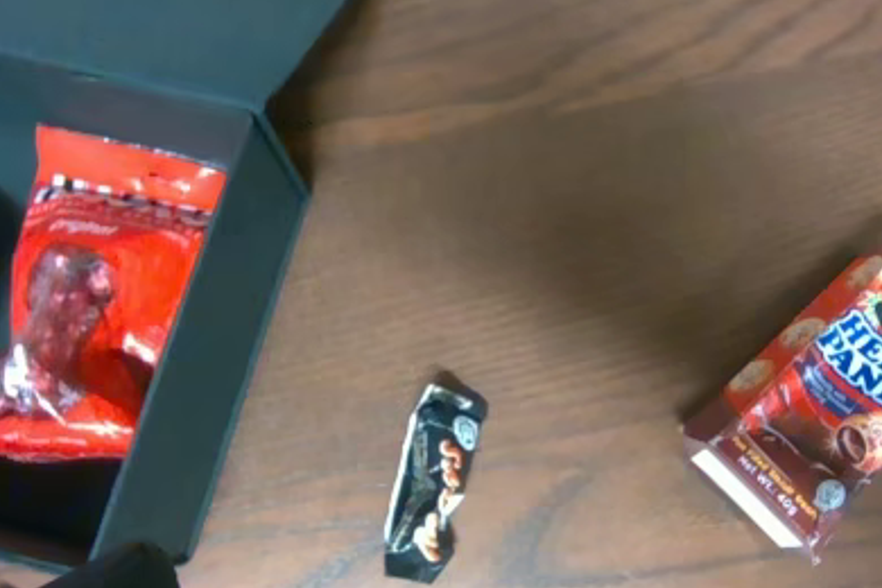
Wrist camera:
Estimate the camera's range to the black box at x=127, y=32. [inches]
Around 11.6 in
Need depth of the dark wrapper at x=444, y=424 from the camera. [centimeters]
Around 31.8 cm
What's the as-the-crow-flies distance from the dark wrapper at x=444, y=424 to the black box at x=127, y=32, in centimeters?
Around 20.6 cm
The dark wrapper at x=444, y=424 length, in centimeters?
Around 8.2 cm
